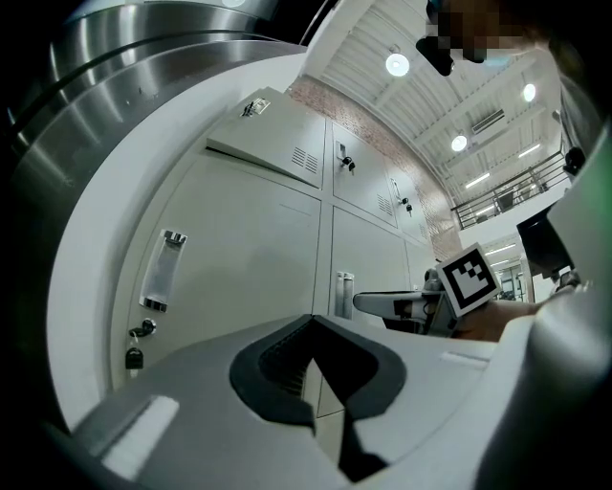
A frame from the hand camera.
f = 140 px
- What depth does the camera see the spot at x=292, y=131 at? (in m)
- It's 0.336 metres away.
- How far is the spot at x=292, y=131 away from the spot at x=271, y=203? (in m)
- Around 0.252 metres.
- For the spot at x=360, y=301 and the spot at x=339, y=306, which is farther from the camera?
- The spot at x=339, y=306 lies farther out.
- In three-dimensional space, how far apart are the spot at x=339, y=306 and the spot at x=189, y=268? (in m)
- It's about 0.244 metres.
- Say the depth of the spot at x=271, y=203. (in m)
- Around 0.248 metres.
- What's the distance from my viewpoint to the spot at x=410, y=222? (in m)
- Close to 0.499 metres.
